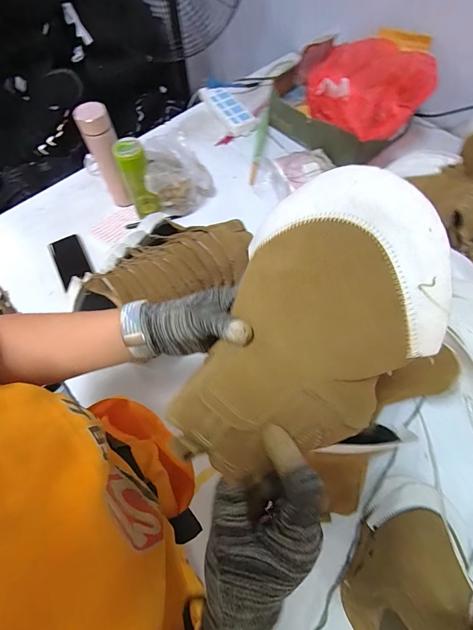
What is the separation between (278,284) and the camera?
27.6 cm

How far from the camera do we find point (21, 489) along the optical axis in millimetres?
203

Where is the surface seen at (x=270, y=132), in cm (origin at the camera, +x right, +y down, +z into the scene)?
(10.0, -55.0, 98.8)

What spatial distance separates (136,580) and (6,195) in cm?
168.7

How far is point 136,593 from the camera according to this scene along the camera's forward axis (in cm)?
21.7

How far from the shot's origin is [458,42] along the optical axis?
5.667 ft

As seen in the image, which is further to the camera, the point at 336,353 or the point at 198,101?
the point at 198,101

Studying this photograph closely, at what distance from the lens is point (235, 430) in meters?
0.234

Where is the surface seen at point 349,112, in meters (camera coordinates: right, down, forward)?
(0.267, -0.478, 0.780)

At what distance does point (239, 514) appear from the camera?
0.210 metres

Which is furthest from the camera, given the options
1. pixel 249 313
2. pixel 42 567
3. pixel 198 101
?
pixel 198 101

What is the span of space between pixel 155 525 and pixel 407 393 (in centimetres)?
42.8

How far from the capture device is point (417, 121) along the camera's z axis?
1026mm

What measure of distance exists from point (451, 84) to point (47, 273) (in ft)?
7.531

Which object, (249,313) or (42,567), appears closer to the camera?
(42,567)

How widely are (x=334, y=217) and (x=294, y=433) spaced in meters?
0.169

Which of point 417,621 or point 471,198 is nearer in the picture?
point 417,621

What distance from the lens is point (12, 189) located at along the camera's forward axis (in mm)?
1408

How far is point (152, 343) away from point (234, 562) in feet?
0.692

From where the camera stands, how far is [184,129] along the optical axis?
1024 mm

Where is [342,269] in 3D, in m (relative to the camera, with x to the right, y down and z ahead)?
(0.078, -0.033, 0.238)

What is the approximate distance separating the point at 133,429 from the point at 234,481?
0.905ft

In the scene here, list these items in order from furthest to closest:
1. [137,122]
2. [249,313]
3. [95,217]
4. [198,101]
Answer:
[137,122], [198,101], [95,217], [249,313]
